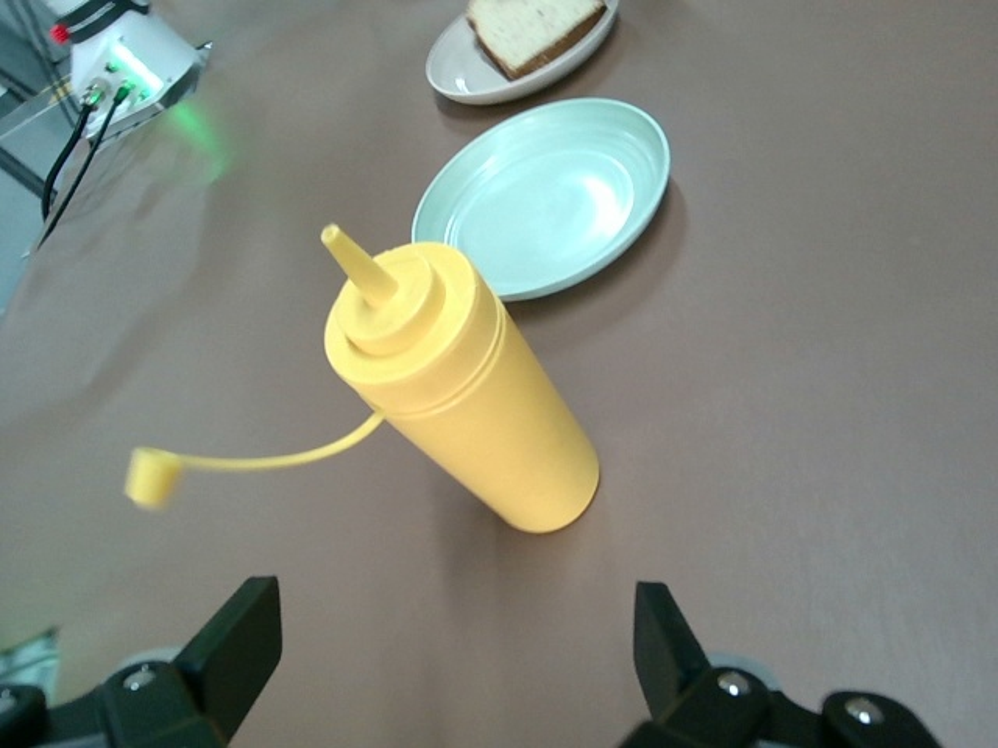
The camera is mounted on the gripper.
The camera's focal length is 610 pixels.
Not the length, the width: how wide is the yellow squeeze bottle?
Approx. 5.7 cm
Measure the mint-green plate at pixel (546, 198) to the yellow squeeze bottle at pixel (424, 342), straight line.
Approx. 29.5 cm
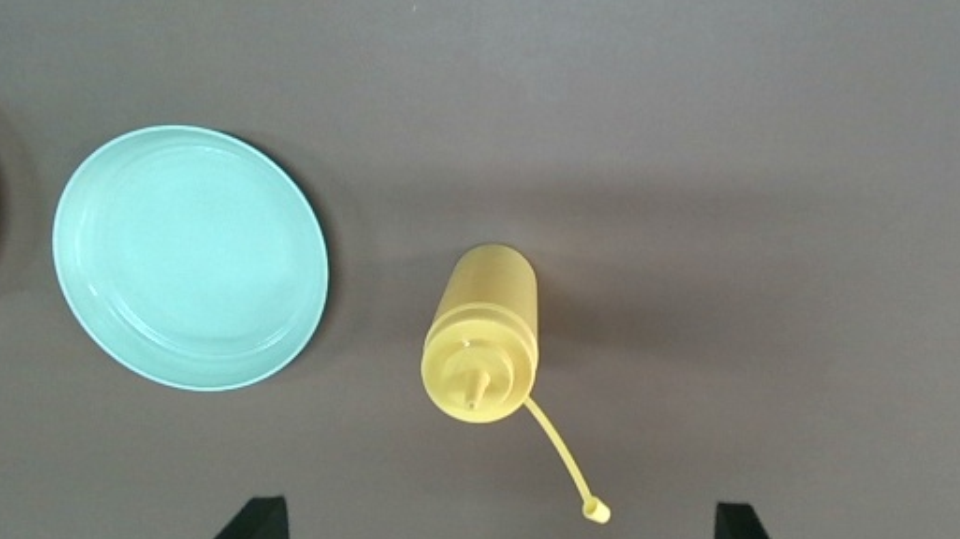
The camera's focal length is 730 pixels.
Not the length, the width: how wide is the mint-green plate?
Approx. 19.8 cm
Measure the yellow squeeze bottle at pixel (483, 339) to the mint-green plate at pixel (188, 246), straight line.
Approx. 28.3 cm
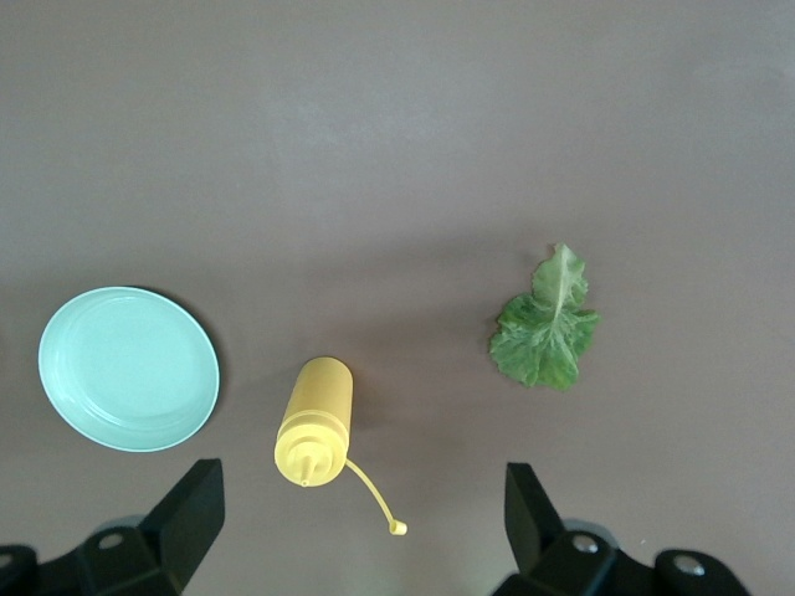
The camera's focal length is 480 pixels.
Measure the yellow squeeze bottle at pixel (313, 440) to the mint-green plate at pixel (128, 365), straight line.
Approx. 28.8 cm
